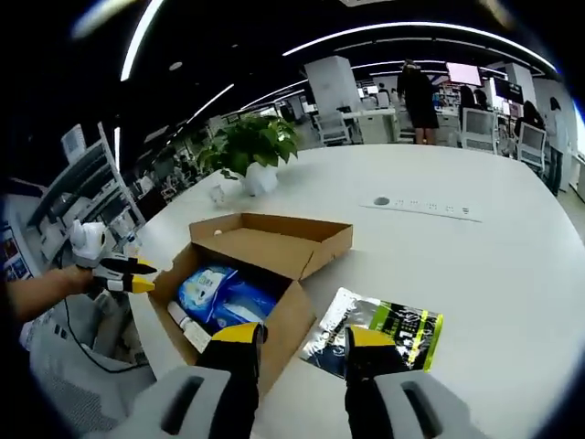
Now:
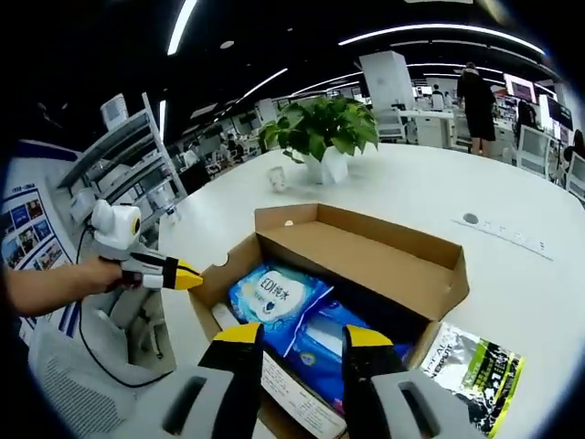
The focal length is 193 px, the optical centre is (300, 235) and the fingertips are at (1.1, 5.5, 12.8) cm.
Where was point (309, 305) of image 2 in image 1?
[220, 285]
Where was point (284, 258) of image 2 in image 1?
[212, 258]
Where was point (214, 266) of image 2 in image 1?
[164, 272]
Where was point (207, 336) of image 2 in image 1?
[164, 327]
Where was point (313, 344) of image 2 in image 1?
[224, 311]
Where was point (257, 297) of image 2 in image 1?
[196, 291]
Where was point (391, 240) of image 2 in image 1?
[297, 232]
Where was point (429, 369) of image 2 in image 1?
[329, 331]
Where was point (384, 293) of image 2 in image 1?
[268, 268]
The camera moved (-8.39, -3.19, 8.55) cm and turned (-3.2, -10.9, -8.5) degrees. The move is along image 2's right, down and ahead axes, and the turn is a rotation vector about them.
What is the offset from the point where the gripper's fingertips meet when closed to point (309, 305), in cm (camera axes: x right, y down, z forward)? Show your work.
Match in image 1: (220, 285)
Lens distortion: too large to triangulate
Depth by eye ≈ 20.1 cm
Right of the camera ≈ 1.0 cm
Down from the camera ≈ 7.7 cm
Offset = (right, down, depth) - fingertips = (1.0, 7.7, 20.1) - (1.1, 5.5, 12.8) = (-0.1, 2.2, 7.3) cm
If I closed now, would that point be between the fingertips? no
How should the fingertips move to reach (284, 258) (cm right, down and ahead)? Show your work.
Match in image 1: (212, 258)
Lens distortion: too large to triangulate
Depth by eye ≈ 28.9 cm
Right of the camera = (x - centre x) · depth / focal length = (284 - 300) · 28.9 / 193 = -2.4 cm
Down from the camera = (y - centre y) · depth / focal length = (258 - 235) · 28.9 / 193 = 3.4 cm
Offset = (right, down, depth) - fingertips = (-2.4, 3.4, 28.9) - (1.1, 5.5, 12.8) = (-3.5, -2.1, 16.1) cm
If I closed now, would that point be between the fingertips? no
